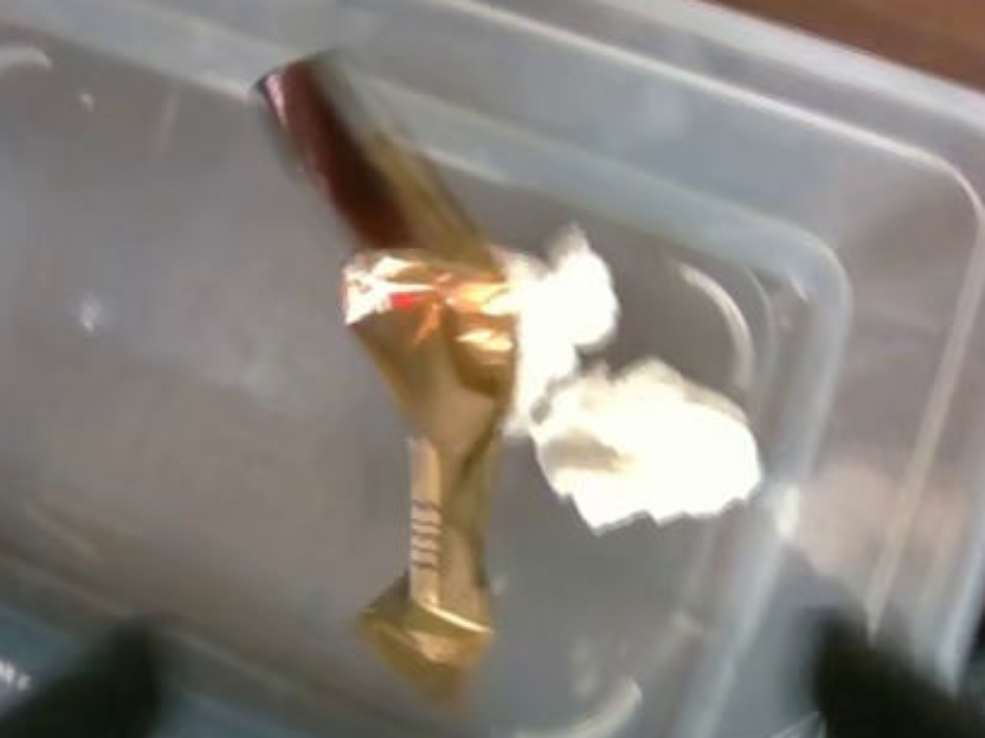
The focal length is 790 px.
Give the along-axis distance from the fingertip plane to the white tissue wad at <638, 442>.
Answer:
11.6 centimeters
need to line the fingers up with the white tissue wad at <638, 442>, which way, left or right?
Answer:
right
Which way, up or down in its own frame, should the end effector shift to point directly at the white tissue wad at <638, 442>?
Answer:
down
